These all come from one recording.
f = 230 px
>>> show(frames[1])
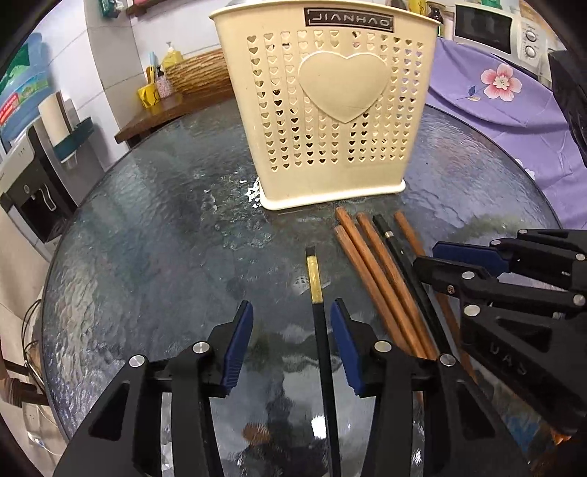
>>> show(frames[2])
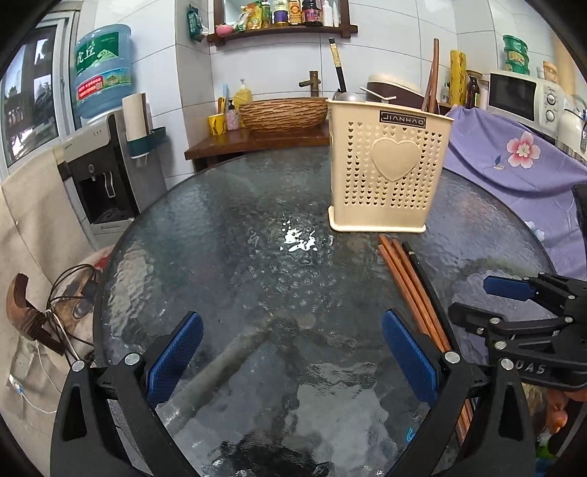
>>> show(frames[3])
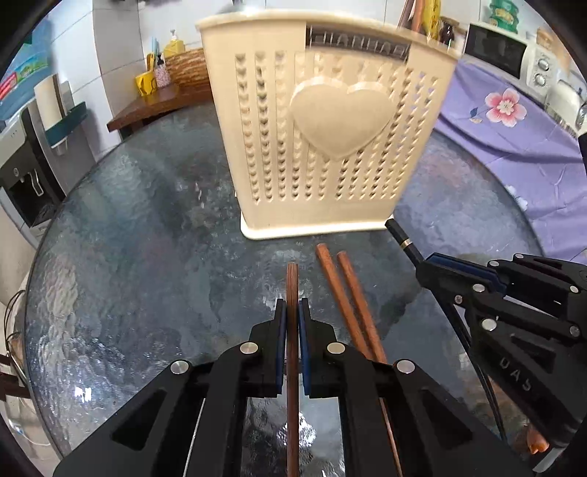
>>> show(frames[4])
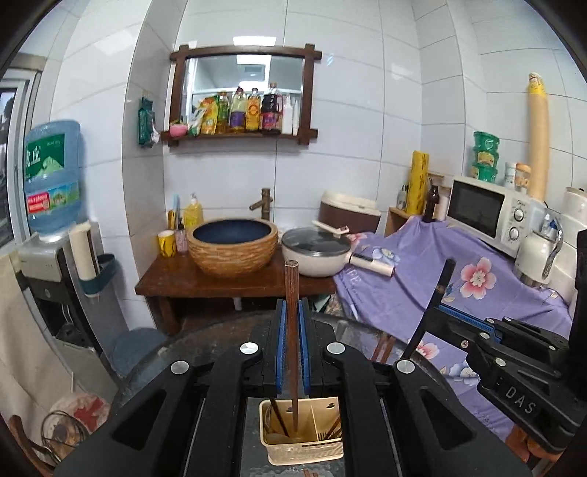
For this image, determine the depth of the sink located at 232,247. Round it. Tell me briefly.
The range from the camera to the sink located at 232,247 is 0.75m.
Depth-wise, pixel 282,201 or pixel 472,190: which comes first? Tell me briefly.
Looking at pixel 282,201 and pixel 472,190, the camera sits closer to pixel 472,190.
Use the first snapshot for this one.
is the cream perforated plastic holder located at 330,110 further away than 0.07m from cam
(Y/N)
Y
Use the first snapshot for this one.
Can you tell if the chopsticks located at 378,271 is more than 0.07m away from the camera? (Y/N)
Y
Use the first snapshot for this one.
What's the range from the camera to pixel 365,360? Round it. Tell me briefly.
Pixel 365,360 is at a depth of 0.07m.
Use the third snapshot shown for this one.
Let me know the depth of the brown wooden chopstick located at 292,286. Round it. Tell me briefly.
The brown wooden chopstick located at 292,286 sits 0.12m from the camera.
